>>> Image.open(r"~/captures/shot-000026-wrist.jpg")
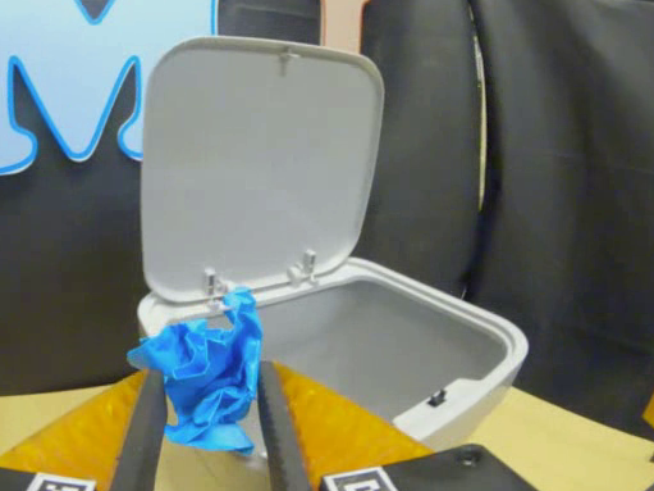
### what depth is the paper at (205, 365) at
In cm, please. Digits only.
13.2

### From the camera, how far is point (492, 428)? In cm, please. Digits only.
50.3

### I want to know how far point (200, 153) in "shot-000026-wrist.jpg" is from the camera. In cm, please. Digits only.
25.0

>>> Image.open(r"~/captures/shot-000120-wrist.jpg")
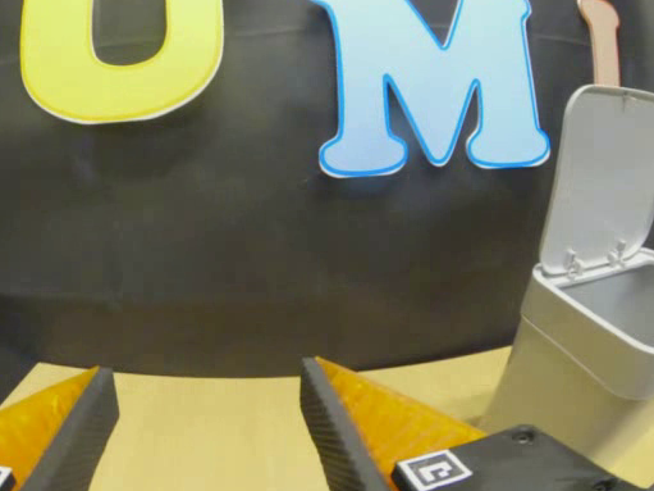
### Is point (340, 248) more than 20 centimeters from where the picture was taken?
Yes.

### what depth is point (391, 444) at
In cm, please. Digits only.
10.1

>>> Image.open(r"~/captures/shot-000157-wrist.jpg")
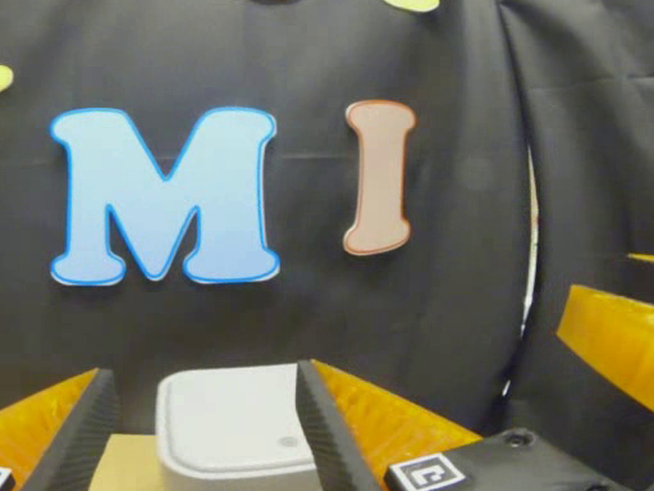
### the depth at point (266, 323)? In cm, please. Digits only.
67.8

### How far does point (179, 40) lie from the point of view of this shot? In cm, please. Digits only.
58.8

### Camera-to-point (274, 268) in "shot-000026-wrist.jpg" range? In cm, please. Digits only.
33.7

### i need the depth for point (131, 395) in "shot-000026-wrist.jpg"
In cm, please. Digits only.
11.1

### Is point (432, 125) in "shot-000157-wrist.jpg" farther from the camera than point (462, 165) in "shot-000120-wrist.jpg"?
Yes.

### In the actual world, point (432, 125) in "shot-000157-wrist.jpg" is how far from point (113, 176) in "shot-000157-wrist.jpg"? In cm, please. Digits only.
61.4

